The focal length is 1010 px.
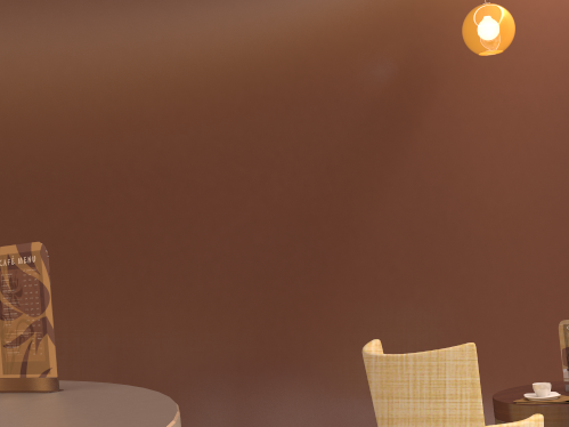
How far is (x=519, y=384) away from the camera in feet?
21.1

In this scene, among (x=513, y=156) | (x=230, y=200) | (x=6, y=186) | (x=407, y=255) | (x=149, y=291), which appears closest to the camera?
(x=6, y=186)

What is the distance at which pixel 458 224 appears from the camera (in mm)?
6326

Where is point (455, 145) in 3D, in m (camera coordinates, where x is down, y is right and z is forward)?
(-0.42, 1.07, 6.37)

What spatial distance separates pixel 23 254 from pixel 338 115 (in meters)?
3.40

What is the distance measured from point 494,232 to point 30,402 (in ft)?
14.4

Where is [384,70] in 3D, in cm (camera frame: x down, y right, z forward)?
(-87, 61, 618)

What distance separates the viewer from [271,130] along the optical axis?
573 cm

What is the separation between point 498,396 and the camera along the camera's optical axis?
15.9 feet

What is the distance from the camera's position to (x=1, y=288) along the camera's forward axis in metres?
2.87

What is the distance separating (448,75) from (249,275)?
6.27 feet

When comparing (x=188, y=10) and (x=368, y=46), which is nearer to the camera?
(x=188, y=10)

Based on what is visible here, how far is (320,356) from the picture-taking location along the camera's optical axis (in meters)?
5.76

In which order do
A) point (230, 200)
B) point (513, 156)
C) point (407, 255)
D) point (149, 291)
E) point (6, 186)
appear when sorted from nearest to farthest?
point (6, 186)
point (149, 291)
point (230, 200)
point (407, 255)
point (513, 156)

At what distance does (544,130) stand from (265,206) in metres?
2.13

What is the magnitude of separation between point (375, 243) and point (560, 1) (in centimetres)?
220

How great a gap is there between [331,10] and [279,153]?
956mm

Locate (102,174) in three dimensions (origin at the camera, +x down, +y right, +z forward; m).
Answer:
(-0.20, -0.92, 5.07)

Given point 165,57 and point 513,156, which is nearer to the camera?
point 165,57

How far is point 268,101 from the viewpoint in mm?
5737

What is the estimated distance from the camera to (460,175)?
636 centimetres

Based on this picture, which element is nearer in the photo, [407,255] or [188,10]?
[188,10]

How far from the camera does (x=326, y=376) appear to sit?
18.9ft
